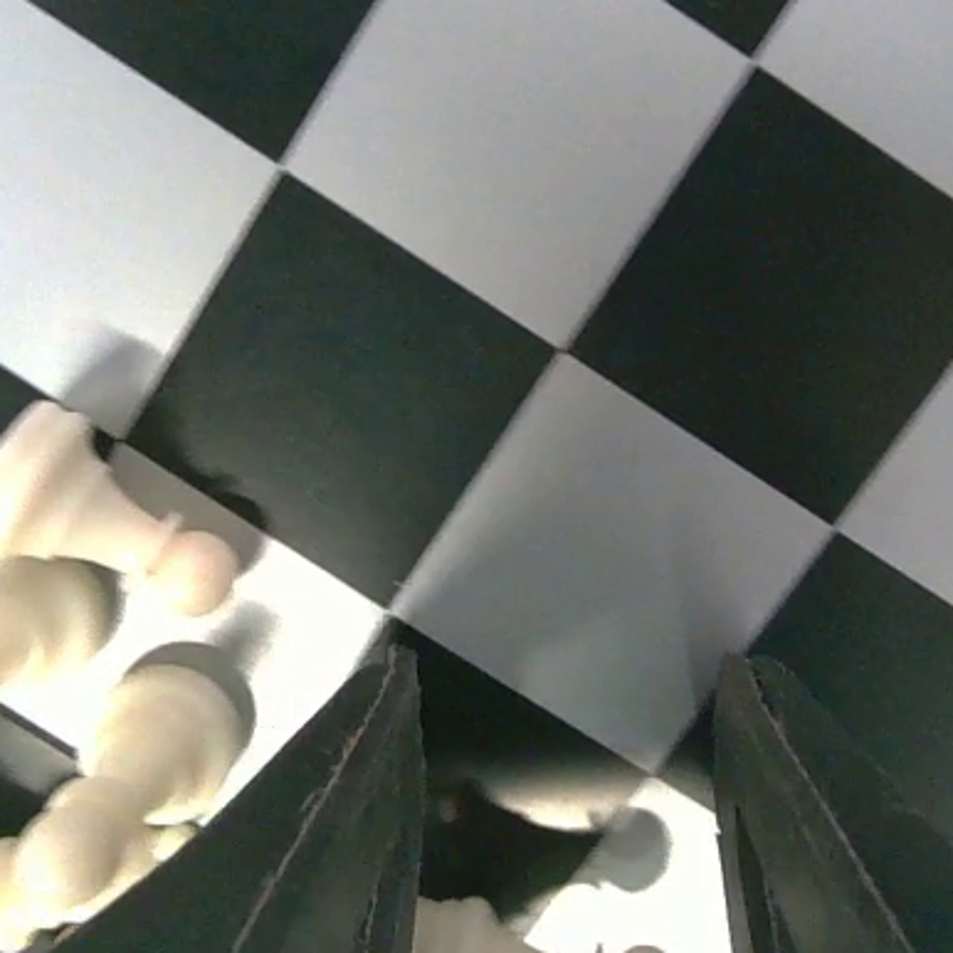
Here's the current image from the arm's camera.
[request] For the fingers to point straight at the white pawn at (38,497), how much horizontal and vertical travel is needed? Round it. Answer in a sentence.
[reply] The planar move that aligns the end effector with the white pawn at (38,497) is 0.05 m left and 0.03 m up.
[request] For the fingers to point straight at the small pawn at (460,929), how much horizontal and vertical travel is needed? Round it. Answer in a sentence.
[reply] The planar move that aligns the end effector with the small pawn at (460,929) is 0.01 m left and 0.02 m down.
